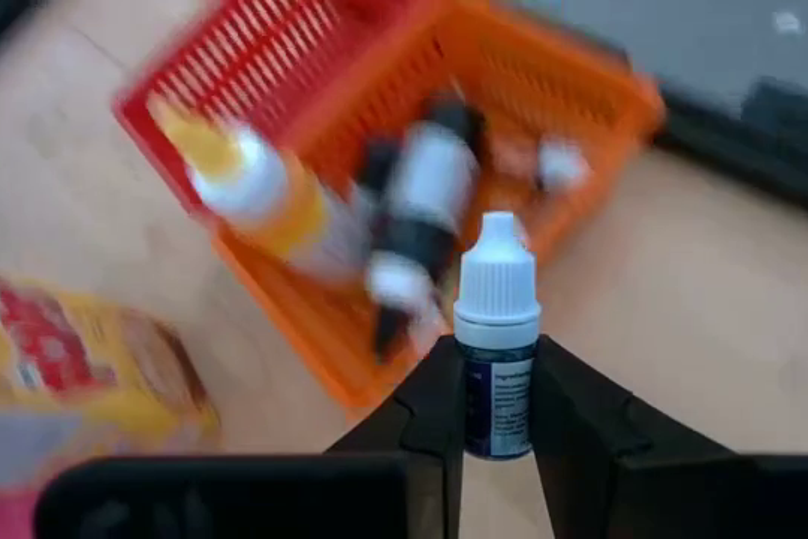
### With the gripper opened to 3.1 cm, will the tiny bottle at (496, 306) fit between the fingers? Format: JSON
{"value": true}

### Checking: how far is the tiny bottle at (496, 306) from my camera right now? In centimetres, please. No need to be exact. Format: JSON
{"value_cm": 9}

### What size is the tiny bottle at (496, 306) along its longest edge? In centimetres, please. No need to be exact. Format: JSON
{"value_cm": 5}

